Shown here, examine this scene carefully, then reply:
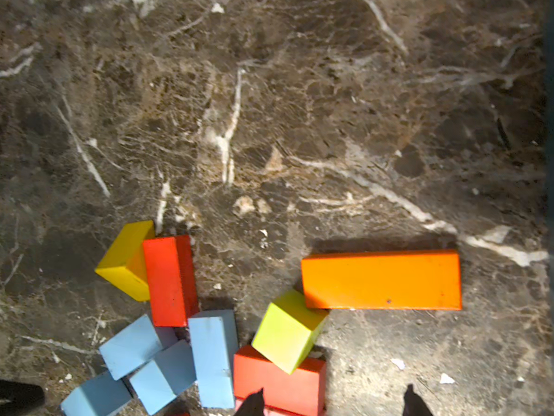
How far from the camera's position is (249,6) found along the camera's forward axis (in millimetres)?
214

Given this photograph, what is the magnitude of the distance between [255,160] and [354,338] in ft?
0.411

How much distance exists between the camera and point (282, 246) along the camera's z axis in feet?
0.685

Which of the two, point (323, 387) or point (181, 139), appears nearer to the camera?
point (323, 387)

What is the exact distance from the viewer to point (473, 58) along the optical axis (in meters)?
0.154

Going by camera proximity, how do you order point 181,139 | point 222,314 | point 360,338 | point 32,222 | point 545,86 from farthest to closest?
point 32,222
point 181,139
point 222,314
point 360,338
point 545,86

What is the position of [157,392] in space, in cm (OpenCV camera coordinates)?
(-7.9, 11.7, 22.3)

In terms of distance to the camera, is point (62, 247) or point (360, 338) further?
point (62, 247)

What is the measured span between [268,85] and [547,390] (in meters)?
0.230

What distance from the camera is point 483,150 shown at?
0.152 metres

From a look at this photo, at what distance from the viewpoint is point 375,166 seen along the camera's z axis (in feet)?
0.588

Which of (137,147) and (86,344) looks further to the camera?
(86,344)

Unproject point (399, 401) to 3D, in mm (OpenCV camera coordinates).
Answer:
(75, 111, 176)

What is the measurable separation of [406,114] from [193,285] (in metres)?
0.181

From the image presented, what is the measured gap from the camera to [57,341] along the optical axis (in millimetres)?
315

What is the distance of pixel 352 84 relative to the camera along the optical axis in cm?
18.4

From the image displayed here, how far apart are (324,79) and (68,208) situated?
0.785 ft

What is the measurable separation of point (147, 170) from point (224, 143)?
70 mm

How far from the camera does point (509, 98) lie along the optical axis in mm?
147

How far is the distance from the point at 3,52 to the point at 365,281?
1.177ft

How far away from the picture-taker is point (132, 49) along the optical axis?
0.849 ft

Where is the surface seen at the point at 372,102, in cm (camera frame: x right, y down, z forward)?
(5.7, -5.7, 17.9)

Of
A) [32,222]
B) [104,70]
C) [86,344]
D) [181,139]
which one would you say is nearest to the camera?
[181,139]
